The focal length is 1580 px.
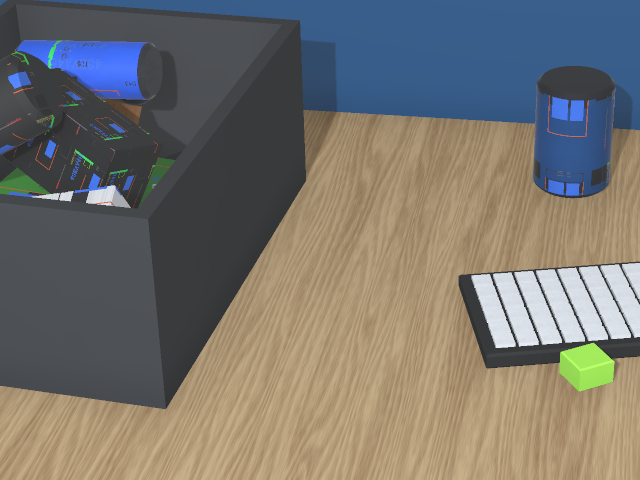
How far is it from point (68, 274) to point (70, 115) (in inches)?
7.71

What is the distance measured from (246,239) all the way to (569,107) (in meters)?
0.331

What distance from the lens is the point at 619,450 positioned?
117.6 cm

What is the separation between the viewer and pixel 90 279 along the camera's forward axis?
1197 millimetres

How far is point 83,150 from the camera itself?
1.336 metres

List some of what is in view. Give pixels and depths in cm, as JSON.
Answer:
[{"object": "can", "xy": [573, 131], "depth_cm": 148.5}]

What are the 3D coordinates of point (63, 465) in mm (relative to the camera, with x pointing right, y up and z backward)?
(-192, -168, -1180)

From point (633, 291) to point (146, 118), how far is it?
20.54 inches

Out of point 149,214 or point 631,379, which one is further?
point 631,379

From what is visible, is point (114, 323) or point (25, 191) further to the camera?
point (25, 191)

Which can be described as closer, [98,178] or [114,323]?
[114,323]

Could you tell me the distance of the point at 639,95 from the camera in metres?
1.633

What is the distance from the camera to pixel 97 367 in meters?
1.237

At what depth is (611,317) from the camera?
1305 millimetres

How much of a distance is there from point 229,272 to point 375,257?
14.9 cm

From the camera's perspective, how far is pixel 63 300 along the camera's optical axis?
121.4cm

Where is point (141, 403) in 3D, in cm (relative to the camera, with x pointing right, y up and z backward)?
(-14.0, -12.9, -124.3)

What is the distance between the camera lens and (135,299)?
3.918 feet
